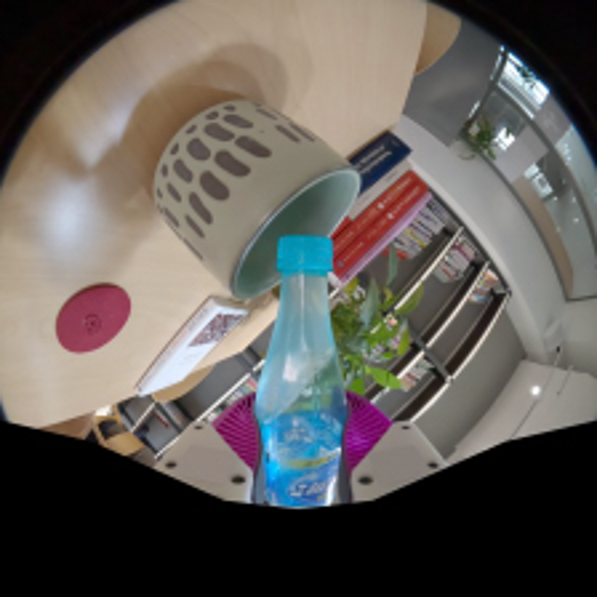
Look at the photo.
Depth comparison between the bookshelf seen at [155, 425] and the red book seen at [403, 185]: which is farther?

bookshelf

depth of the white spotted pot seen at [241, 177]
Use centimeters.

8.0

